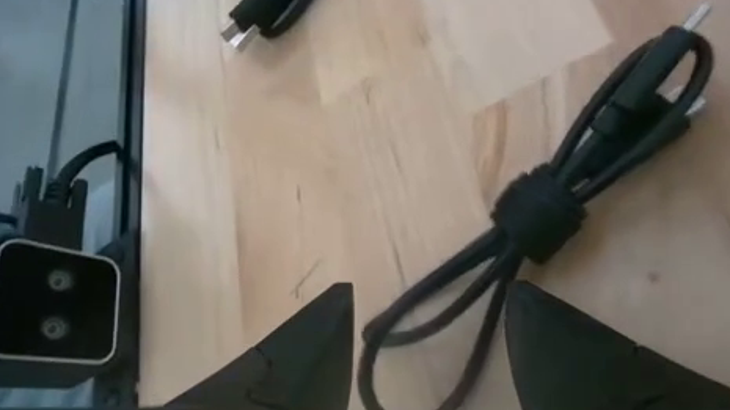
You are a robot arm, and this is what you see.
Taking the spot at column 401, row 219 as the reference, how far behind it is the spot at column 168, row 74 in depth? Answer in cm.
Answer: 10.5
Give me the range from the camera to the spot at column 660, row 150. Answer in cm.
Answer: 11.5
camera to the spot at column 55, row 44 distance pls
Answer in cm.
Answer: 254.8
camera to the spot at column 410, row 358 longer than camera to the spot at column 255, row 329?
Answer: No
